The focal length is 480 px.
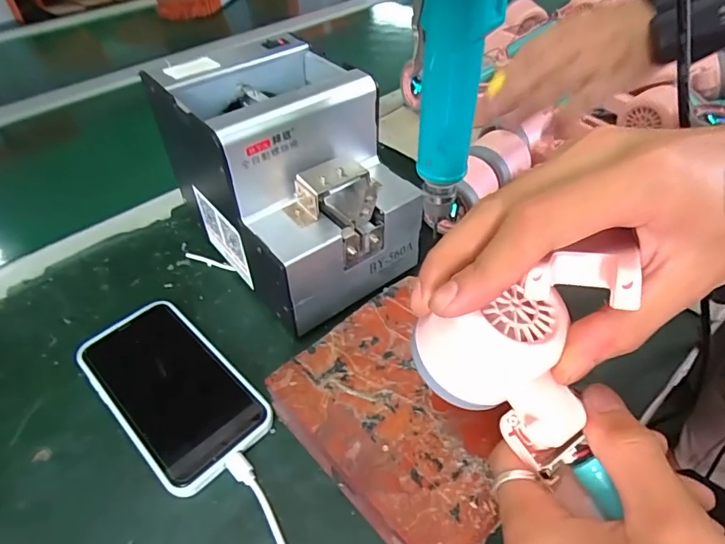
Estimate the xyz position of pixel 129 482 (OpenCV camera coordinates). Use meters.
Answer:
(-0.138, 0.125, 0.282)

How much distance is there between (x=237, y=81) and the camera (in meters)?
0.35

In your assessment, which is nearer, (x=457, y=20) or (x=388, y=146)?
(x=457, y=20)

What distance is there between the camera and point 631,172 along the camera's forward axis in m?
0.17

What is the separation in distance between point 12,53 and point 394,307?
36.17 inches

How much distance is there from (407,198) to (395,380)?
131 millimetres

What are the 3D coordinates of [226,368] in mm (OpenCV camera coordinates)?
(-93, 66, 327)

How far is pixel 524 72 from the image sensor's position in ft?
1.18

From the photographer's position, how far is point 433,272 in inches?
8.17

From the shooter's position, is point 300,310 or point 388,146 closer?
point 300,310

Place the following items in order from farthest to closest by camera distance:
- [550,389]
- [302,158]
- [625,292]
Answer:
[302,158], [550,389], [625,292]

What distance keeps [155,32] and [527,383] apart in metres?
1.07

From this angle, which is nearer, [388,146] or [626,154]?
[626,154]

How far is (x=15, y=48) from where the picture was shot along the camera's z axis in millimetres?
838

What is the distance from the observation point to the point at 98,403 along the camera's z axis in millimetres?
317

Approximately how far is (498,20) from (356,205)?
13.9 centimetres

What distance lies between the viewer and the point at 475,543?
221 millimetres

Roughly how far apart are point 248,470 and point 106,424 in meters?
0.10

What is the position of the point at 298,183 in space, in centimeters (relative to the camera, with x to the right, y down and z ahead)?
(-4.3, -6.0, 32.2)

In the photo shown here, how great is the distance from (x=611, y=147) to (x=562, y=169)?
0.02m

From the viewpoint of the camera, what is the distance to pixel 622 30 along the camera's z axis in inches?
13.39

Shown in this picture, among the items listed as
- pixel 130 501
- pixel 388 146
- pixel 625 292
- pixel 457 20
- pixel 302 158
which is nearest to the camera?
pixel 625 292

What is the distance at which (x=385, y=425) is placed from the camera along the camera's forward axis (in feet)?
0.86
